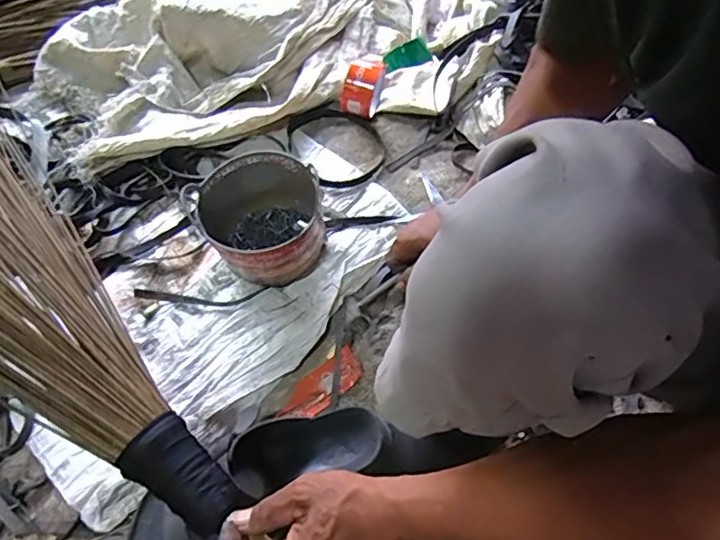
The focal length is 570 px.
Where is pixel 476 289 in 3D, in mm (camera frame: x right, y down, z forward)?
(48, 8, 232)

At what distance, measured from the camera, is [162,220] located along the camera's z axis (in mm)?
813

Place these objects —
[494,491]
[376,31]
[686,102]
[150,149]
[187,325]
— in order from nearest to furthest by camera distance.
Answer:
[686,102], [494,491], [187,325], [150,149], [376,31]

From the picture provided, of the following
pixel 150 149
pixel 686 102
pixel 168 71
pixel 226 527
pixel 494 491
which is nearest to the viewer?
pixel 686 102

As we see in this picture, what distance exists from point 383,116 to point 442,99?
101 mm

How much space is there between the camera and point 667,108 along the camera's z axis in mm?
291

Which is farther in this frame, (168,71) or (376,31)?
(376,31)

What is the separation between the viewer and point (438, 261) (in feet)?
0.83

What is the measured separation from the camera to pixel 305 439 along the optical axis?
59.5 cm

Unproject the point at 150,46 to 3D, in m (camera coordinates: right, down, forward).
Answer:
(-0.343, -0.366, 0.933)

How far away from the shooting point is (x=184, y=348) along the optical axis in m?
0.70

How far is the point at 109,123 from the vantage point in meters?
0.88

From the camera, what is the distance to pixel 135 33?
0.98 m

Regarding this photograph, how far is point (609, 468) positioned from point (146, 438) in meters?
0.33

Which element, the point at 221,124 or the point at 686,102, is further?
the point at 221,124

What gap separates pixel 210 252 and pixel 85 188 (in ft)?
0.77

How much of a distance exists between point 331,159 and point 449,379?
2.080 ft

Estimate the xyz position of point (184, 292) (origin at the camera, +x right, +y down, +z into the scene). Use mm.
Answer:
(-233, 29, 754)

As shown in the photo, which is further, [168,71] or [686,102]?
[168,71]

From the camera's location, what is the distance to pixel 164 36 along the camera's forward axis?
0.93m

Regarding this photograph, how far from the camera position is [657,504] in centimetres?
28.3

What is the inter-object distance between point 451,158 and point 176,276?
431mm

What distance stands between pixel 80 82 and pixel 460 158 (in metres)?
0.65
